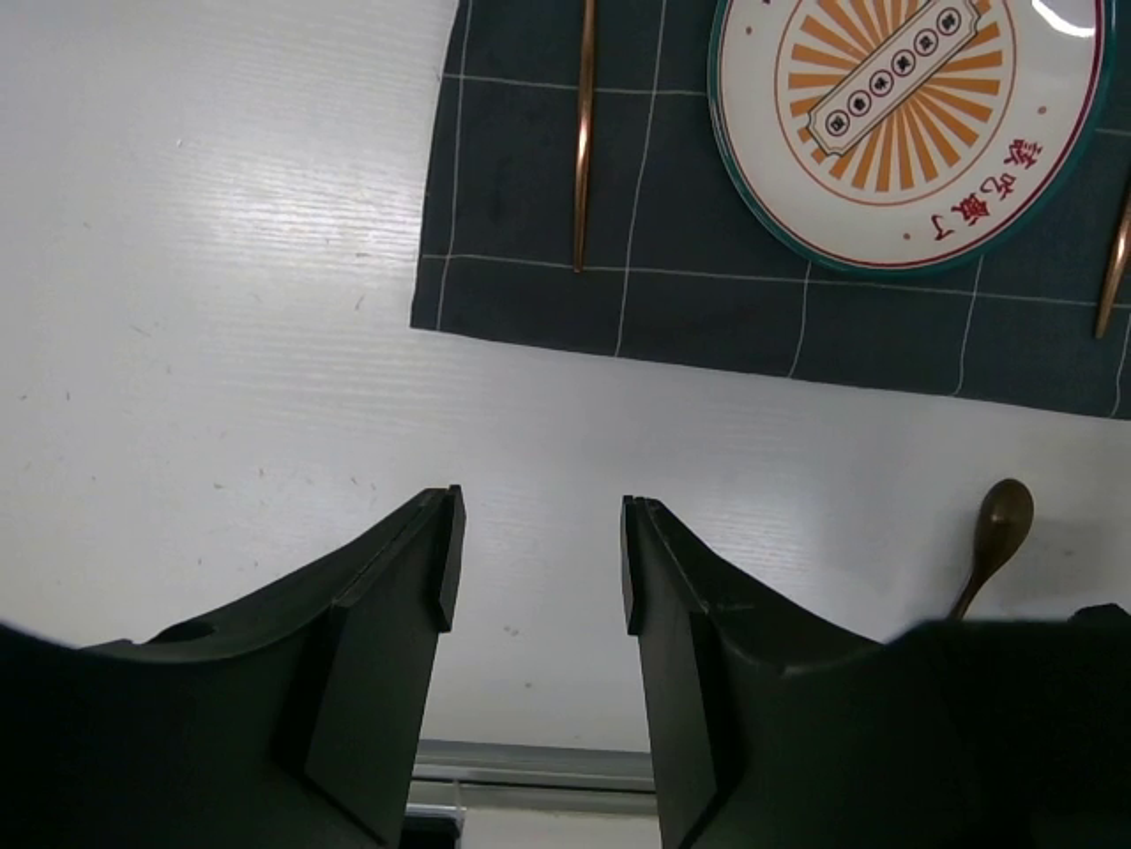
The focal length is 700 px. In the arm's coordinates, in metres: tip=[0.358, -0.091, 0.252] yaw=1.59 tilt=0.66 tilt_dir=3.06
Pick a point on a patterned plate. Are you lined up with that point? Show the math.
Patterned plate: pixel (893, 131)
Going straight down, the gripper lands at: (522, 363)
Gap right in the image ≈ 0.191 m
Gap up in the image ≈ 0.122 m
Image right, in the arm's axes = (cos(yaw), sin(yaw)) = (cos(1.59), sin(1.59)) = (-0.019, 1.000)
Image up, in the arm's axes = (-sin(yaw), cos(yaw)) = (-1.000, -0.019)
Move = gap right · image right + gap up · image up = 0.191 · (-0.019, 1.000) + 0.122 · (-1.000, -0.019) = (-0.126, 0.189) m
Target = tip + move = (0.358, -0.091) + (-0.126, 0.189) = (0.232, 0.098) m
Length of the move = √((-0.126)² + 0.189²) = 0.227 m
Lined up (within 0.02 m)? 0.227 ≥ 0.02, so no
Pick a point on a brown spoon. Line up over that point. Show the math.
Brown spoon: pixel (1002, 526)
Going straight down, the gripper lands at: (522, 363)
Gap right in the image ≈ 0.287 m
Gap up in the image ≈ -0.097 m
Image right, in the arm's axes = (cos(yaw), sin(yaw)) = (cos(1.59), sin(1.59)) = (-0.019, 1.000)
Image up, in the arm's axes = (-sin(yaw), cos(yaw)) = (-1.000, -0.019)
Move = gap right · image right + gap up · image up = 0.287 · (-0.019, 1.000) + (-0.097) · (-1.000, -0.019) = (0.092, 0.289) m
Target = tip + move = (0.358, -0.091) + (0.092, 0.289) = (0.450, 0.198) m
Length of the move = √(0.092² + 0.289²) = 0.303 m
Lined up to begin with (within 0.02 m)? 0.303 ≥ 0.02, so no
